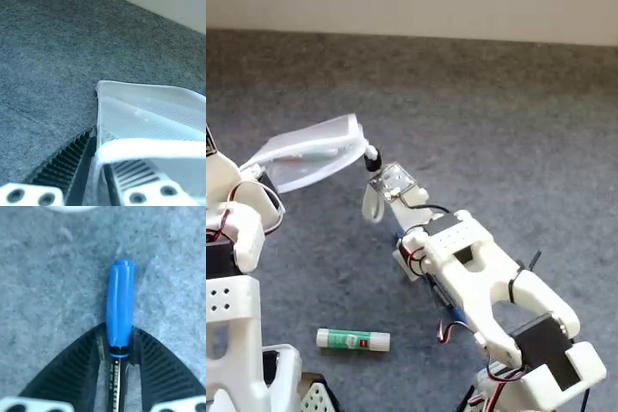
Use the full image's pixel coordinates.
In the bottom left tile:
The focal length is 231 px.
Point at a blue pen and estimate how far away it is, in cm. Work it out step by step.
Pixel: (119, 294)
Edges: (107, 335), (130, 336)
Size in pixels = √((130 - 107)² + (336 - 335)²) = 23 px
Actual size ≈ 1.1 cm
Depth = focal length · actual size / size in pixels = 231 · 1.1 / 23 = 11.0 cm
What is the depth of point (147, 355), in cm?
10.1
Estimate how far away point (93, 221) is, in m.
0.11
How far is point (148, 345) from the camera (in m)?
0.10
